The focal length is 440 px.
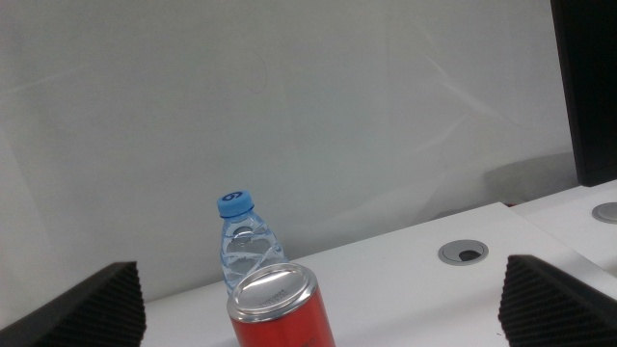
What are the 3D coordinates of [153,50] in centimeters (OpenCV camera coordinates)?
(-18.4, -14.7, 52.3)

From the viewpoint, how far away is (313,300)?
30.1 centimetres

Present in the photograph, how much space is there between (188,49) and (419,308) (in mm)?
395

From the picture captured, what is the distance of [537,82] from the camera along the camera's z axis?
2.095ft

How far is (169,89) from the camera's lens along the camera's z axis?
0.537 meters

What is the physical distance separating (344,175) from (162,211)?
0.815 feet

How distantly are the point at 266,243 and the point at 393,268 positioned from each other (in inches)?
7.30

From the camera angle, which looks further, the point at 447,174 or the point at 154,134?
the point at 447,174

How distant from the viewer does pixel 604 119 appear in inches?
15.75

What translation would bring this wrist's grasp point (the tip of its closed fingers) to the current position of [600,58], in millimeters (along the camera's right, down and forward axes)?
(248, -132, 263)

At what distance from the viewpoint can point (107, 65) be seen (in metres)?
0.518

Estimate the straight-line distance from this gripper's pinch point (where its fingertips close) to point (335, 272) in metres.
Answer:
0.434

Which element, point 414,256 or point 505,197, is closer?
point 414,256

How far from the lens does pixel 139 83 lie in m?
0.529

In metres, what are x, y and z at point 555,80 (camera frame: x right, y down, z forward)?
(0.363, -0.137, 0.644)

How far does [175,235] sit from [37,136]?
204mm

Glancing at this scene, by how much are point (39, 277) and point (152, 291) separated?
5.57 inches

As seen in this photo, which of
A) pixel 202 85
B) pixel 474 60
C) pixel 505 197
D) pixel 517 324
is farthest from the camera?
pixel 505 197

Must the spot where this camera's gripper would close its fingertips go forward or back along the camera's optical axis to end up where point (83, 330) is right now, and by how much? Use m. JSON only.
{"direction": "back", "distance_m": 0.027}

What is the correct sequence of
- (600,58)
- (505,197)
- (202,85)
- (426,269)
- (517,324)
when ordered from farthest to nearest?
(505,197) → (202,85) → (426,269) → (600,58) → (517,324)

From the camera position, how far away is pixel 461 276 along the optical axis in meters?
0.477

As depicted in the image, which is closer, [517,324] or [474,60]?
[517,324]

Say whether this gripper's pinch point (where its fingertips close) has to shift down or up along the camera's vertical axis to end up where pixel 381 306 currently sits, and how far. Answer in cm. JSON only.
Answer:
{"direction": "down", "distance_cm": 10.8}

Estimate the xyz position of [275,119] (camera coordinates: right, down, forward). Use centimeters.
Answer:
(-4.3, -7.1, 56.7)

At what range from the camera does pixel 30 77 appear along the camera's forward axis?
50.6 cm

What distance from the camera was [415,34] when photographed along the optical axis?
1.899ft

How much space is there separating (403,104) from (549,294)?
0.524 metres
